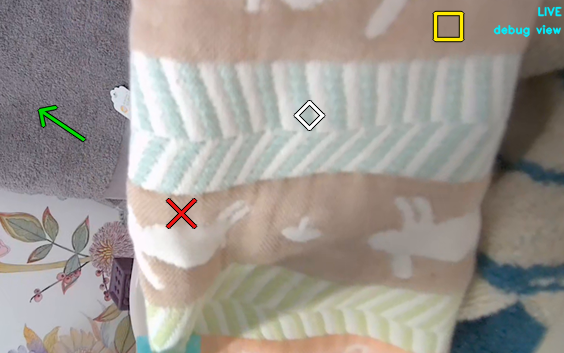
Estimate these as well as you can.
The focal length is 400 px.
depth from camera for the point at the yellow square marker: 8.8cm
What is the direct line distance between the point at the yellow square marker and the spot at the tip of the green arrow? 49.2cm
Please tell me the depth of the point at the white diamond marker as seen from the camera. 8.4cm
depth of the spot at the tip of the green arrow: 44.9cm
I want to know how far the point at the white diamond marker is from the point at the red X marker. 3.1cm
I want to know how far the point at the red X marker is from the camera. 8.1cm
